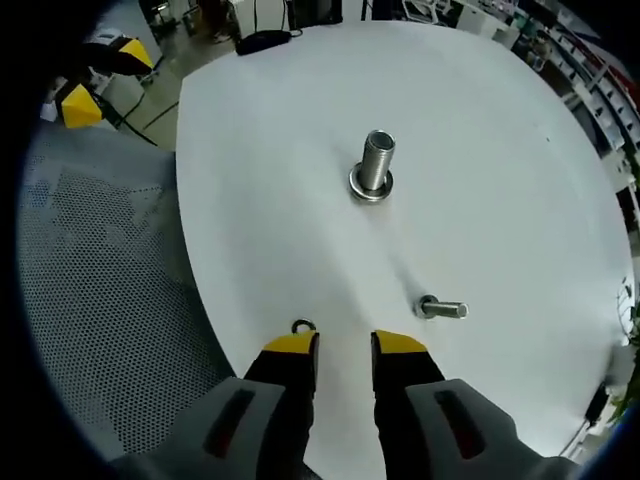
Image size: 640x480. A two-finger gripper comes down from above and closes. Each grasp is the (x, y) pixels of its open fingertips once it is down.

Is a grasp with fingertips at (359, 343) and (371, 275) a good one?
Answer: No

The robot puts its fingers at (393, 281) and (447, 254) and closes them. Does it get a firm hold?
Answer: No

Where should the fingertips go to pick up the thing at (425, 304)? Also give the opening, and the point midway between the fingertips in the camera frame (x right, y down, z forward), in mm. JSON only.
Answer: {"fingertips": [[420, 273], [456, 338]], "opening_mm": 56, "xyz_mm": [70, 46, 125]}

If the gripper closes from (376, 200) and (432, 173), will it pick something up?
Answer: No

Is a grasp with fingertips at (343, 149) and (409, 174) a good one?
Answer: Yes

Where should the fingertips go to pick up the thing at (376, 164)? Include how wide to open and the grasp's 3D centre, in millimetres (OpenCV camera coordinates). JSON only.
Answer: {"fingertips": [[346, 160], [400, 176]], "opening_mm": 42, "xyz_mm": [28, -53, 146]}

